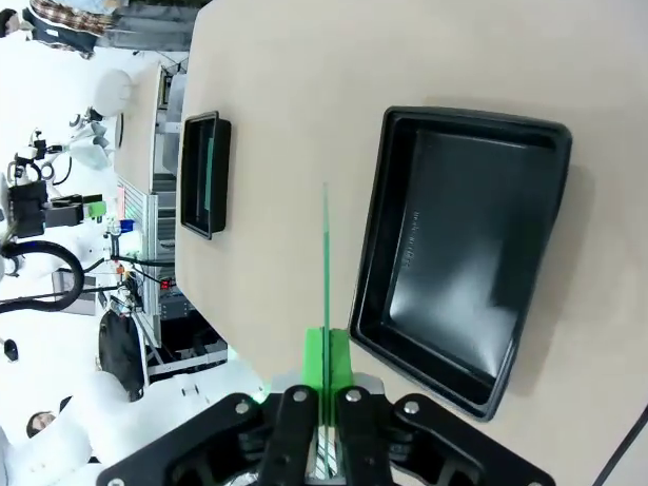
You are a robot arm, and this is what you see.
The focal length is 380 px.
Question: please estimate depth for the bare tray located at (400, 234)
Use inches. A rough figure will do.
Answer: 12 in

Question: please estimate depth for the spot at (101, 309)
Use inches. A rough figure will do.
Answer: 102 in

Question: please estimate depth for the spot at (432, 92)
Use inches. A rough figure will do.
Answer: 11 in

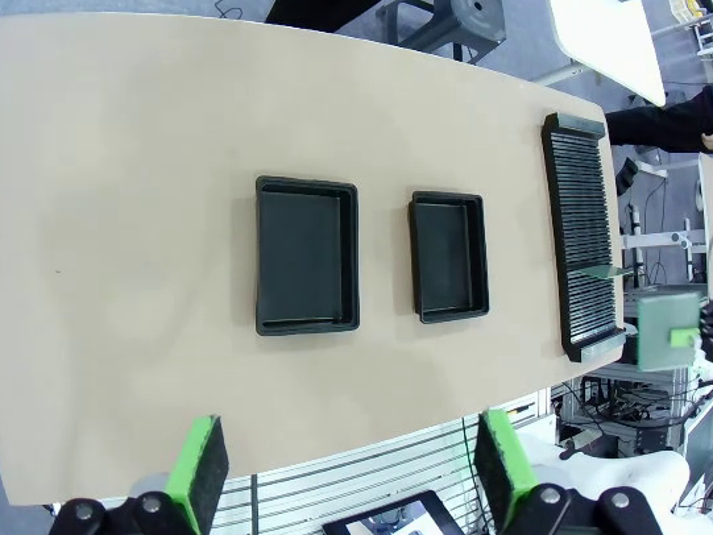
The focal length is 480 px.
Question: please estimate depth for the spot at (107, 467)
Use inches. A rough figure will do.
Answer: 19 in

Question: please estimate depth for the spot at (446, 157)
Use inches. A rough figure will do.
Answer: 29 in

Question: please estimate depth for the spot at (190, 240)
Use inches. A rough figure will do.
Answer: 21 in

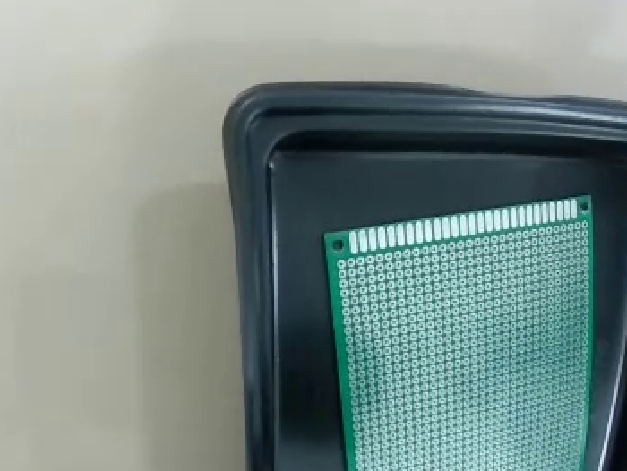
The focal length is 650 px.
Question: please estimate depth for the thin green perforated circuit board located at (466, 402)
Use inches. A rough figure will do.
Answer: 7 in

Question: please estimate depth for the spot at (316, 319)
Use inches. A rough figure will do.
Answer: 6 in

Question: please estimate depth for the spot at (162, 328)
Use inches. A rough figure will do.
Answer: 6 in

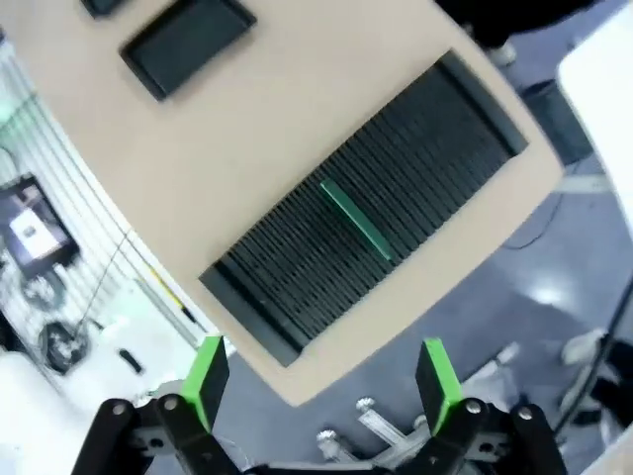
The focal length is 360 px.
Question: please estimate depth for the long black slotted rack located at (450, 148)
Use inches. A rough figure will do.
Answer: 18 in

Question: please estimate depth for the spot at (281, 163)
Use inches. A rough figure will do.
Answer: 19 in

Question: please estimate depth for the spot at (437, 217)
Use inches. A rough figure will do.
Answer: 19 in

